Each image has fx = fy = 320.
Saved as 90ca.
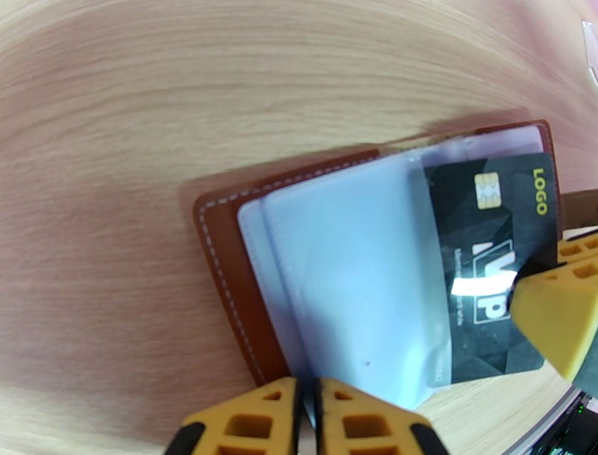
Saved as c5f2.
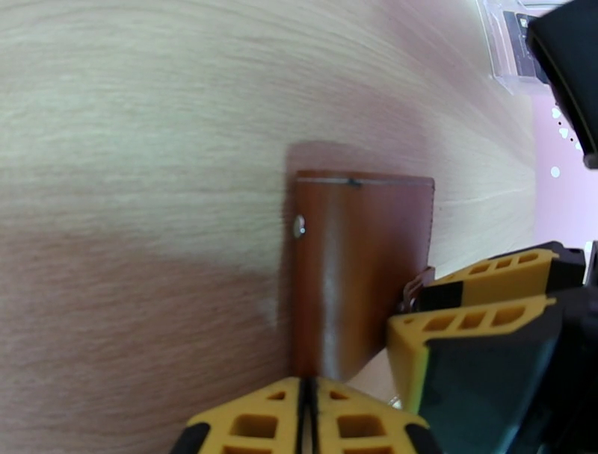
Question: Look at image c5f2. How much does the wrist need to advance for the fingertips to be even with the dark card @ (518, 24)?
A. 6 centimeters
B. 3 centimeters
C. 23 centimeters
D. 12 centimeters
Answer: C

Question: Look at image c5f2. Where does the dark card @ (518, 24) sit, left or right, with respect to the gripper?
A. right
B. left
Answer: A

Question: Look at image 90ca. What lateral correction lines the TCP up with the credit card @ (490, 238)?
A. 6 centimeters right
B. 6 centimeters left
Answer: A

